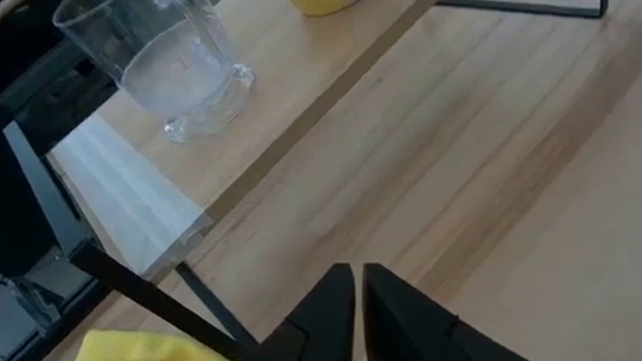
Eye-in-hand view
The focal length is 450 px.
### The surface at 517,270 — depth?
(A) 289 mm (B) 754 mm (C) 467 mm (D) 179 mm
A

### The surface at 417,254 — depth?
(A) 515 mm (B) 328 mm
B

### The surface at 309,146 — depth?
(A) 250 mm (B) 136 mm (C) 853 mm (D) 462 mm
D

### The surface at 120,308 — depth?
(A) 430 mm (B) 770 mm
A

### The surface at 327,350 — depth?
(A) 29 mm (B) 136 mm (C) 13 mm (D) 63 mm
D

